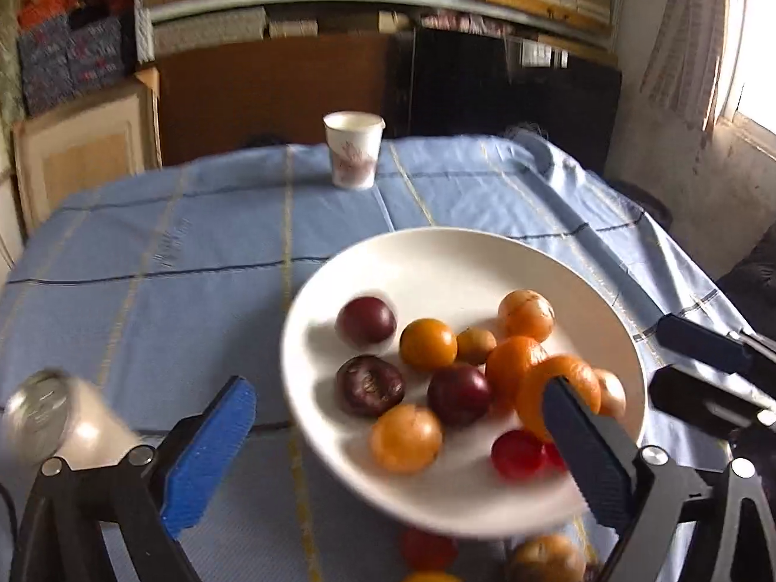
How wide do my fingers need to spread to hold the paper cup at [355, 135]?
Something like 0.060 meters.
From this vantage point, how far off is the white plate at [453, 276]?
Its depth is about 0.315 meters.
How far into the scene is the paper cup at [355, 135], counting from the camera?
Roughly 0.393 meters.
